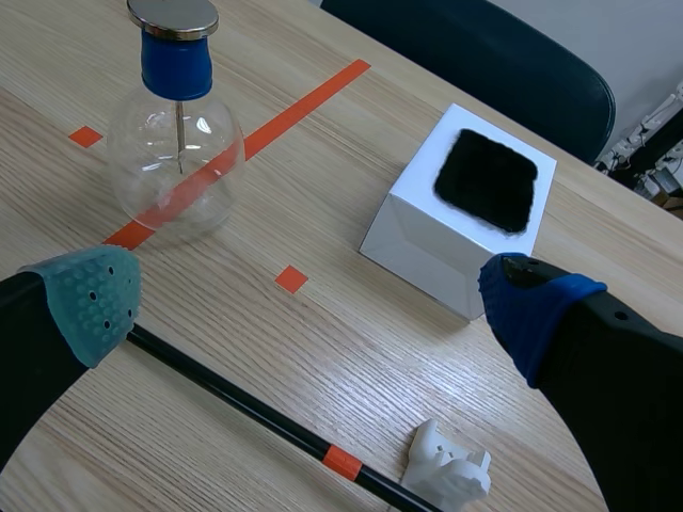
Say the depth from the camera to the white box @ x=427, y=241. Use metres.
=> Around 0.316 m.
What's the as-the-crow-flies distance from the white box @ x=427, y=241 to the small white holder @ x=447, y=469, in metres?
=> Roughly 0.155 m.
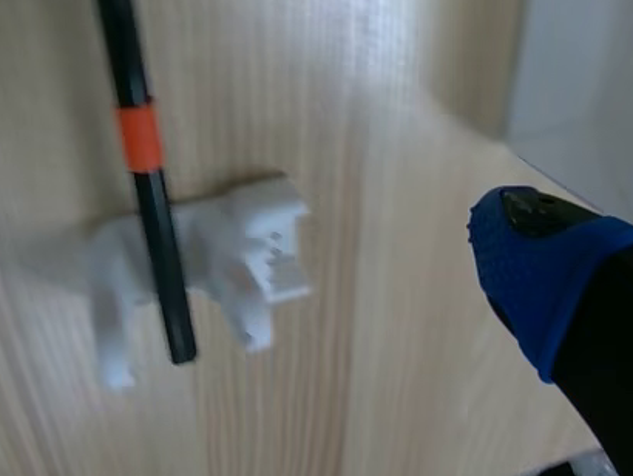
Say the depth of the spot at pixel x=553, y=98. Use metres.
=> Around 0.240 m.
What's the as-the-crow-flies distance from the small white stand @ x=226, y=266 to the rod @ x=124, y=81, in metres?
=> Roughly 0.075 m.
